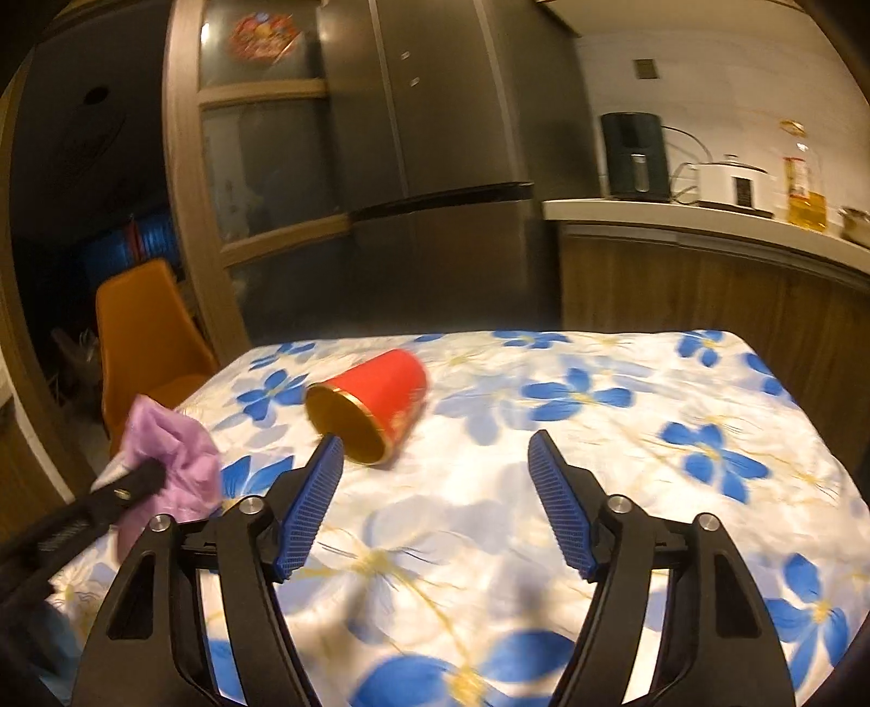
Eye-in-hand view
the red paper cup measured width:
91 millimeters
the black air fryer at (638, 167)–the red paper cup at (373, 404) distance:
1025 millimeters
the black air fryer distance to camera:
747 millimeters
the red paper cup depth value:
222 millimeters
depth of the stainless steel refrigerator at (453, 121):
692 millimeters
